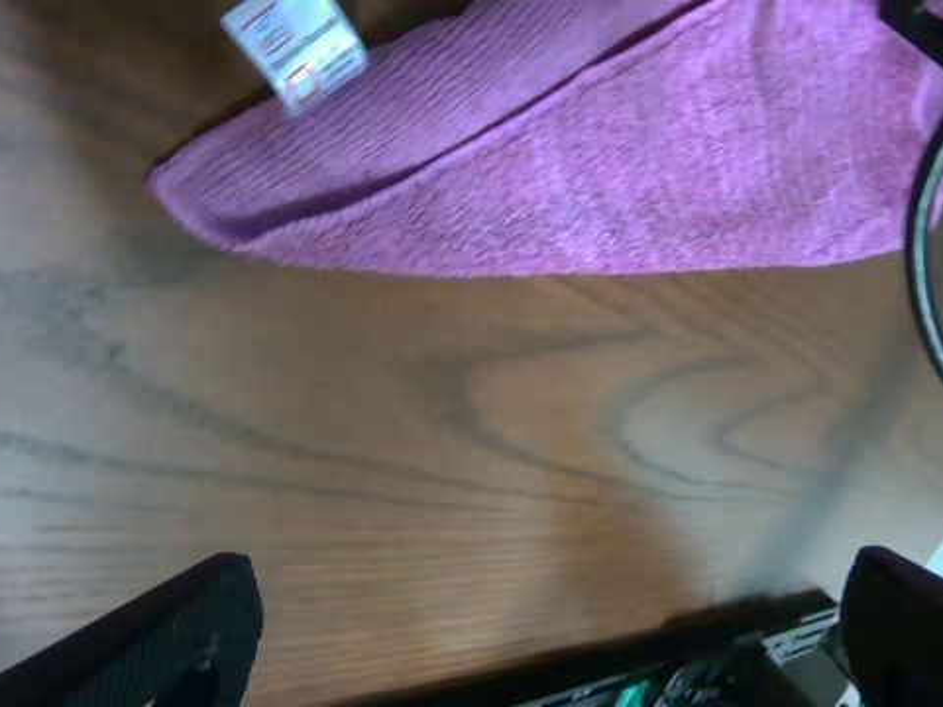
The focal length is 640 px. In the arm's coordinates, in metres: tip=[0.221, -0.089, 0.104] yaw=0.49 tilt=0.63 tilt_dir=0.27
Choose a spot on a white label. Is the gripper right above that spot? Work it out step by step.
White label: at (293, 50)
Where the gripper would land: (291, 283)
Error right in the image ≈ 0.005 m
Error up in the image ≈ 0.061 m
Image right, in the arm's axes = (cos(yaw), sin(yaw)) = (cos(0.49), sin(0.49)) = (0.882, 0.471)
Image up, in the arm's axes = (-sin(yaw), cos(yaw)) = (-0.471, 0.882)
Move = error right × image right + error up × image up = 0.005 × (0.882, 0.471) + 0.061 × (-0.471, 0.882) = (-0.024, 0.056) m
Target = tip + move = (0.221, -0.089) + (-0.024, 0.056) = (0.197, -0.033) m
Distance to move = √((-0.024)² + 0.056²) = 0.061 m
Lined up (within 0.02 m)? 0.061 ≥ 0.02, so no
